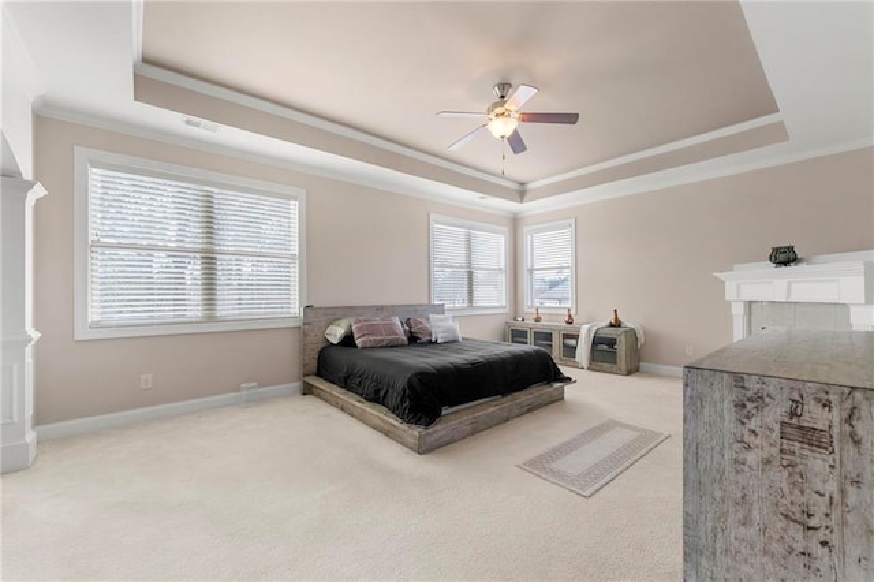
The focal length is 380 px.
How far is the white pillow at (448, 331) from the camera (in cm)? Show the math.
Edge pixels: (432, 333), (460, 333)
True size ≈ 33.6 cm
Size in the image = 460 - 432 = 28 px
Distance = focal length × true size / size in the image = 380 × 33.6 / 28 = 456.0 cm
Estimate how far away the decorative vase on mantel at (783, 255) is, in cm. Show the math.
Edge pixels: (768, 255), (798, 255)
True size ≈ 30.3 cm
Size in the image = 798 - 768 = 30 px
Distance = focal length × true size / size in the image = 380 × 30.3 / 30 = 383.8 cm
